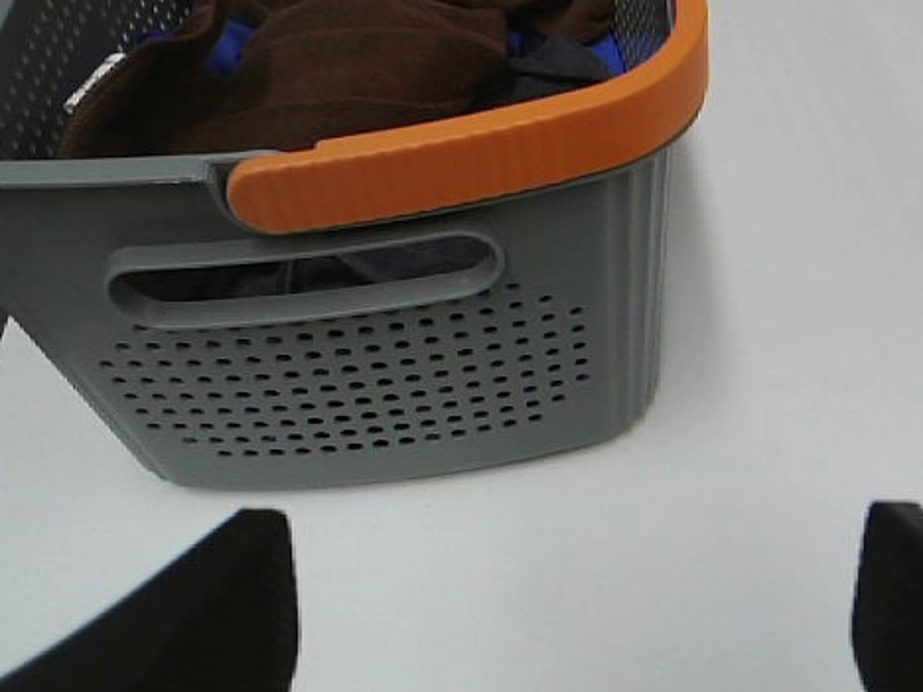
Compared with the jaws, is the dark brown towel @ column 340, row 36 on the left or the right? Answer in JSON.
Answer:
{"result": "left"}
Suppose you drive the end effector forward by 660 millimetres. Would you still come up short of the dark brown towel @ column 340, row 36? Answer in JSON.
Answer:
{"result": false}
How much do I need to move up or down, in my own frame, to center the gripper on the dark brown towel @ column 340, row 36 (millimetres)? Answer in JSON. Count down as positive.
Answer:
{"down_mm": -38}
